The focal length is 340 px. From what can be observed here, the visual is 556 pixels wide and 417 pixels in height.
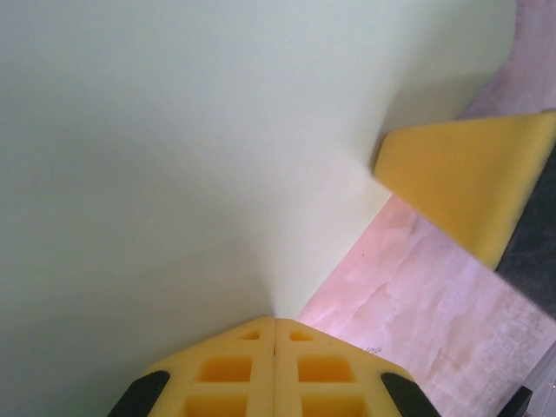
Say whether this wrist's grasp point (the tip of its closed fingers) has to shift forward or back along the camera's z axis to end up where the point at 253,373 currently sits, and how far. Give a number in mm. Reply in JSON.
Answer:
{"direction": "back", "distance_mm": 30}

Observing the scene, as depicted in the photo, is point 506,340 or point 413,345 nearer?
point 413,345

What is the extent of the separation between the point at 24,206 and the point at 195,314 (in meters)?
0.04

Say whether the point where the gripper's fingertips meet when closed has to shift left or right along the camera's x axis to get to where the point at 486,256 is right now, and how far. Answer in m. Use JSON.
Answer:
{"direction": "right", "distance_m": 0.042}

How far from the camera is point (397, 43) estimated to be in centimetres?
9.1

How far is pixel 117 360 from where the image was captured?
69 mm

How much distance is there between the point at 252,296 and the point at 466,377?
221 mm

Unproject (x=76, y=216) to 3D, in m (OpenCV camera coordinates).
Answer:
(-0.032, 0.001, 0.056)

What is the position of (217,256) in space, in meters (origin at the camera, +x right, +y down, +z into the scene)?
(-0.012, 0.010, 0.076)

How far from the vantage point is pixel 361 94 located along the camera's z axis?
8.8 cm

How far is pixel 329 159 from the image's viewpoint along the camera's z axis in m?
0.09

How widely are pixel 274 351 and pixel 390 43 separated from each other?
8.1 centimetres

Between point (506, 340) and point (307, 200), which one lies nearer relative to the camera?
point (307, 200)

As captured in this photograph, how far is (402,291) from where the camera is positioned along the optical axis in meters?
0.14

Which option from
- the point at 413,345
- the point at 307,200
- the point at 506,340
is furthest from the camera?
the point at 506,340

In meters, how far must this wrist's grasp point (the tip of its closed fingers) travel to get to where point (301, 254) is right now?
0.02

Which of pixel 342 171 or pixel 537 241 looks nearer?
pixel 537 241

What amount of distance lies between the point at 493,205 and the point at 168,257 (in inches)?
2.59

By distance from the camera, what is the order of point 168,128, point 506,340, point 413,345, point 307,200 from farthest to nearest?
point 506,340 → point 413,345 → point 307,200 → point 168,128

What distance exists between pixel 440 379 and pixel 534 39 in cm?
18.0

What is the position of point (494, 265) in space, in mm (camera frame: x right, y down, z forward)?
(44, 11, 66)

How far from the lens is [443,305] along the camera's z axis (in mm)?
166

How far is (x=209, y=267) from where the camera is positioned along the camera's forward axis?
0.08m

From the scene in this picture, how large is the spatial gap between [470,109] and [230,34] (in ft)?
0.34

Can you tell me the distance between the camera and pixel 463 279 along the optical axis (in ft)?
0.56

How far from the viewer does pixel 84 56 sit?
0.164 ft

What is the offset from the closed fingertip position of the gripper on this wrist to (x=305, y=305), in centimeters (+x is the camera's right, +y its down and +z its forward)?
(0.9, -0.7, 0.7)
